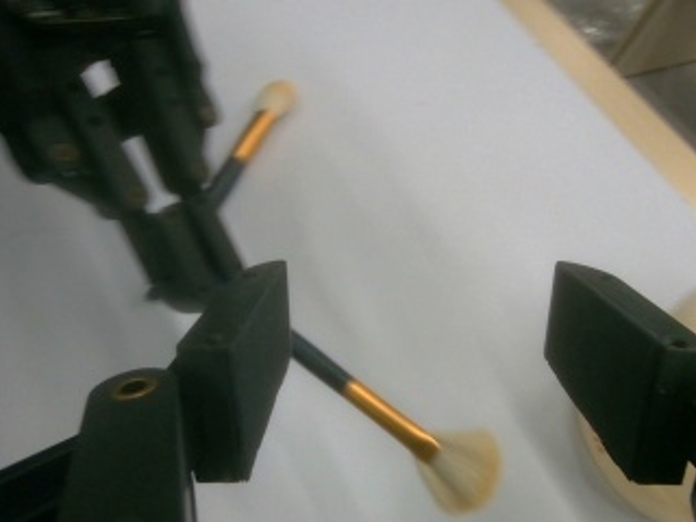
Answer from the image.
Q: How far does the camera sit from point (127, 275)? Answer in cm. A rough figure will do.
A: 26
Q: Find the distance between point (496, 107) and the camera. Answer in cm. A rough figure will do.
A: 38
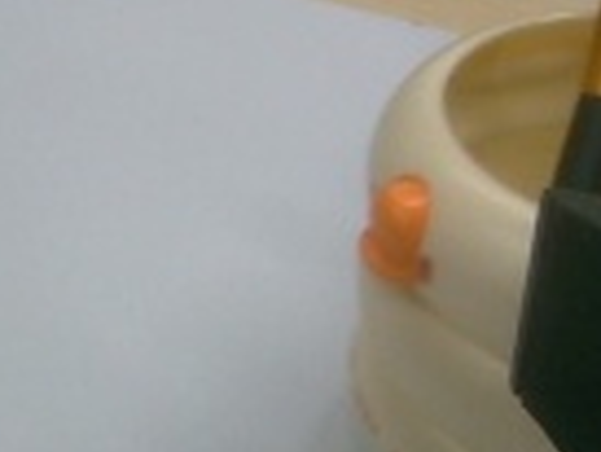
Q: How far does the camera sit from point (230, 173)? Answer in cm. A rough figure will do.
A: 34
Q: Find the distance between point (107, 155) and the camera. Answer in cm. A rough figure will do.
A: 35
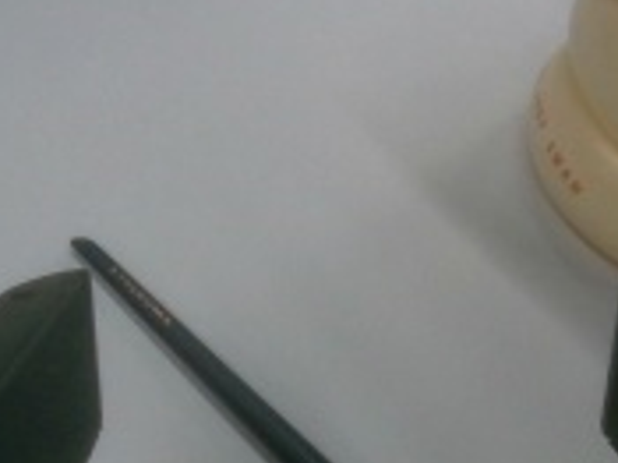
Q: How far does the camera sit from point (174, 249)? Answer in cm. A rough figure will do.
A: 21
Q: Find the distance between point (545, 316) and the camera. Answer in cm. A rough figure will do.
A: 21
